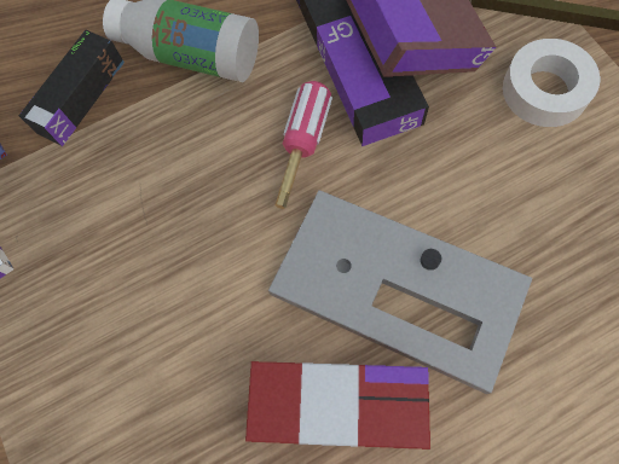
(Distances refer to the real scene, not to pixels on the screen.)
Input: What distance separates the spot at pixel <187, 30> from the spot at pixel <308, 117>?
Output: 0.103 m
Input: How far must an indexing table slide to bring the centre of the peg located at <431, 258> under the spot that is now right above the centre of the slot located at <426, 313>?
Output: 0.034 m
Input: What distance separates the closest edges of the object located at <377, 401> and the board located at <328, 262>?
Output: 0.006 m
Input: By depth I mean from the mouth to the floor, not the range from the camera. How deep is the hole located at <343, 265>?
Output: 0.008 m
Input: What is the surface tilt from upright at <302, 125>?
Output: 83°
